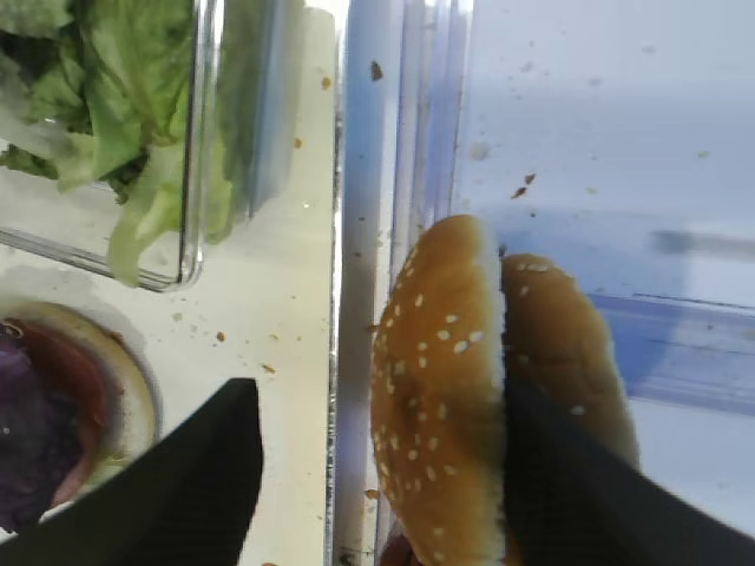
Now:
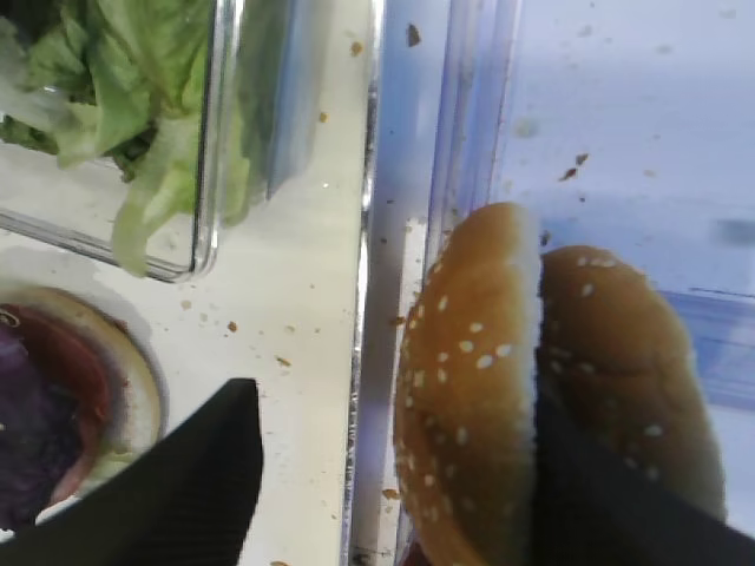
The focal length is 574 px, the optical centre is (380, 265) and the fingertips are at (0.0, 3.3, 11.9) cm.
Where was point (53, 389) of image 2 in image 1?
[54, 396]
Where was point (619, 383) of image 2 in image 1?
[550, 370]
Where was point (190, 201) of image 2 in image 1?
[178, 218]
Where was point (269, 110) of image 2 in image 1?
[249, 137]
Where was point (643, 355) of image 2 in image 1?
[568, 346]
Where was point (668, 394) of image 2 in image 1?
[589, 378]
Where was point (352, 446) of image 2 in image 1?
[331, 445]
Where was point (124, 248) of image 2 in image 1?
[118, 261]
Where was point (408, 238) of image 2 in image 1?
[379, 252]
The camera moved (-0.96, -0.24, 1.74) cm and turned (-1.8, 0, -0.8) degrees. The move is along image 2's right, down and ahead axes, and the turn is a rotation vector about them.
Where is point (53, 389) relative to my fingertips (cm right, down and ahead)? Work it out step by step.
In image 1: (54, 396)
Lens distortion: small
Corrected for the turn = (54, 396) rotated by (1.8, 0, 0.8) degrees = (54, 373)
Shift in y = 373 - 389 = -16 px
Pixels from centre = 373 - 265 = 108 px
Depth = (focal length * move down - pixels from centre * move ahead) / shift = (574 * (-0.24) - 108 * 1.74) / (-16) = (-137.76 - 187.92) / (-16) = -325.68 / (-16) = 20.4 cm
Right of the camera = (x - centre x) * depth / focal length = (53 - 380) * 20.4 / 574 = -11.6 cm
Down from the camera = (y - centre y) * depth / focal length = (389 - 265) * 20.4 / 574 = 4.4 cm
From the fingertips = (right, down, depth) - fingertips = (-11.6, 4.4, 20.4) - (0.0, 3.3, 11.9) = (-11.6, 1.1, 8.5) cm
Between the fingers? no
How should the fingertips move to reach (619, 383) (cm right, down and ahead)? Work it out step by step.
In image 1: (550, 370)
Lens distortion: small
Corrected for the turn = (550, 370) rotated by (1.8, 0, 0.8) degrees = (548, 354)
Shift in x = 548 - 619 = -71 px
Pixels from centre = 548 - 380 = 168 px
Depth = (focal length * move right - pixels from centre * move ahead) / shift = (574 * (-0.96) - 168 * 1.74) / (-71) = (-551.04 - 292.32) / (-71) = -843.36 / (-71) = 11.9 cm
Right of the camera = (x - centre x) * depth / focal length = (619 - 380) * 11.9 / 574 = 5.0 cm
Down from the camera = (y - centre y) * depth / focal length = (383 - 265) * 11.9 / 574 = 2.4 cm
From the fingertips = (right, down, depth) - fingertips = (5.0, 2.4, 11.9) - (0.0, 3.3, 11.9) = (5.0, -0.9, 0.0) cm
Between the fingers? maybe
